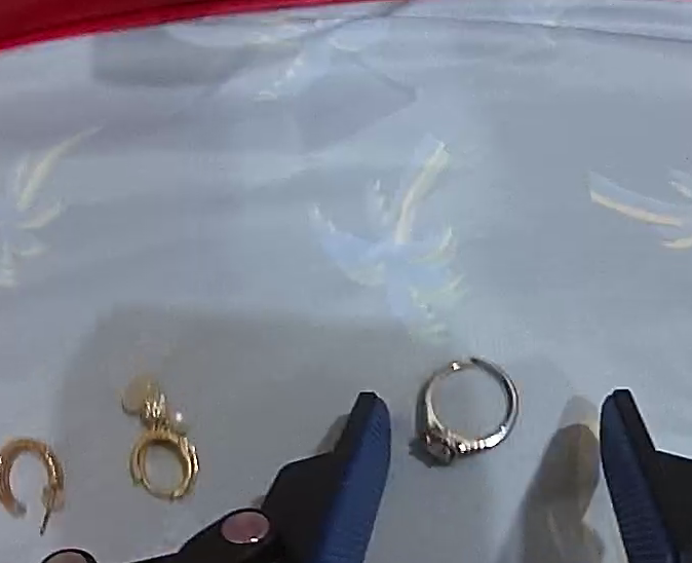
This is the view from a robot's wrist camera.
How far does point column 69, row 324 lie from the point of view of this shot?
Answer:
146 mm.
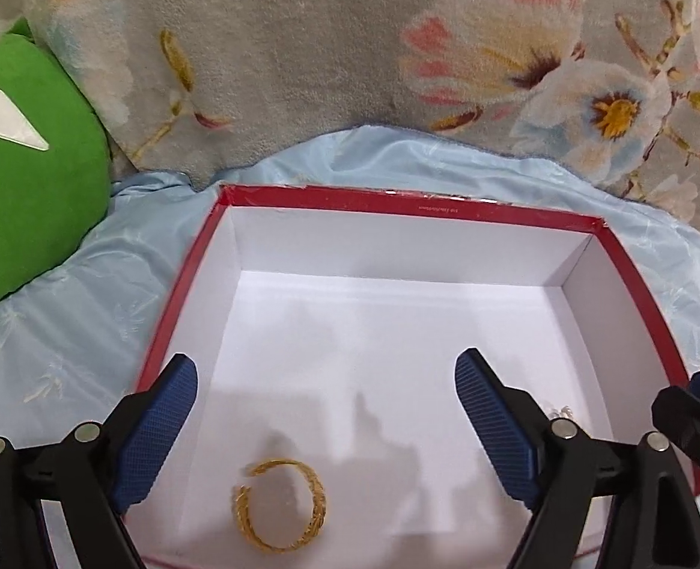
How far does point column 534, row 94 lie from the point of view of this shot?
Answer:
313 mm.
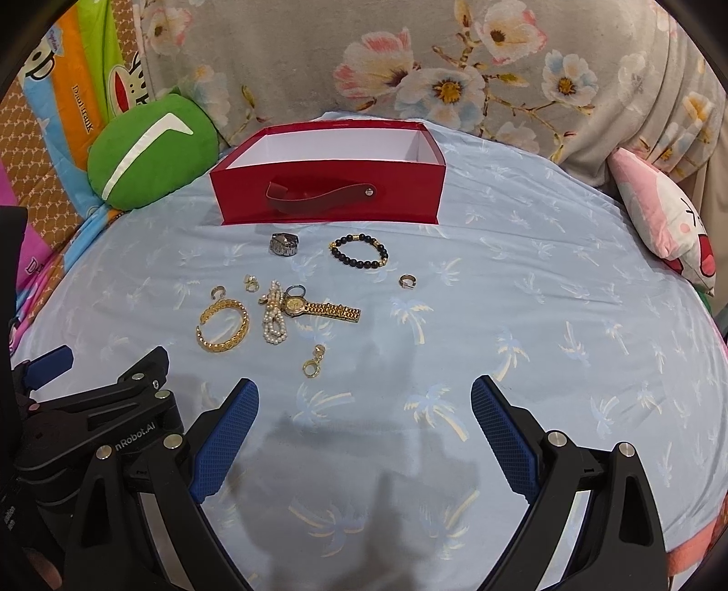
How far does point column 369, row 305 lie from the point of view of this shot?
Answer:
276 mm.
